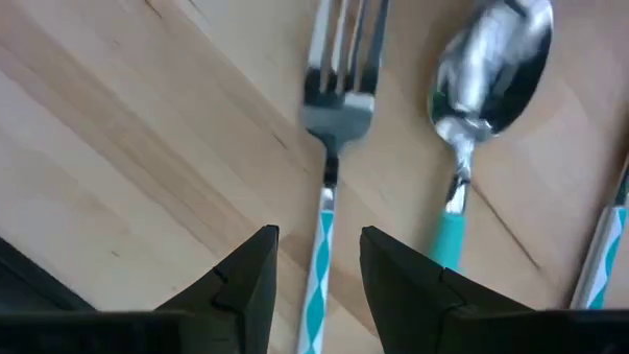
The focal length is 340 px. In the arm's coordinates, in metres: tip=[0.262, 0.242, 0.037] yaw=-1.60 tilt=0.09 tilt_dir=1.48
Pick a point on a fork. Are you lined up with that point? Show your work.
Fork: at (338, 121)
Where the gripper would land: (325, 194)
Gap right in the image ~ 0.004 m
Gap up in the image ~ 0.032 m
Image right, in the arm's axes = (cos(yaw), sin(yaw)) = (cos(-1.60), sin(-1.60)) = (-0.029, -1.000)
Image up, in the arm's axes = (-sin(yaw), cos(yaw)) = (1.000, -0.029)
Move = gap right * image right + gap up * image up = 0.004 * (-0.029, -1.000) + 0.032 * (1.000, -0.029) = (0.032, -0.005) m
New position = tip + move = (0.262, 0.242) + (0.032, -0.005) = (0.294, 0.237) m
Distance to move = sqrt(0.032**2 + (-0.005)**2) = 0.032 m
Lined up (within 0.02 m)? 0.032 >= 0.02, so no
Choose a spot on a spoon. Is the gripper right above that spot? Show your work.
Spoon: at (479, 94)
Where the gripper would land: (325, 194)
Gap right in the image ~ 0.054 m
Gap up in the image ~ 0.045 m
Image right, in the arm's axes = (cos(yaw), sin(yaw)) = (cos(-1.60), sin(-1.60)) = (-0.029, -1.000)
Image up, in the arm's axes = (-sin(yaw), cos(yaw)) = (1.000, -0.029)
Move = gap right * image right + gap up * image up = 0.054 * (-0.029, -1.000) + 0.045 * (1.000, -0.029) = (0.043, -0.055) m
New position = tip + move = (0.262, 0.242) + (0.043, -0.055) = (0.305, 0.187) m
Distance to move = sqrt(0.043**2 + (-0.055)**2) = 0.070 m
Lined up (within 0.02 m)? 0.070 >= 0.02, so no
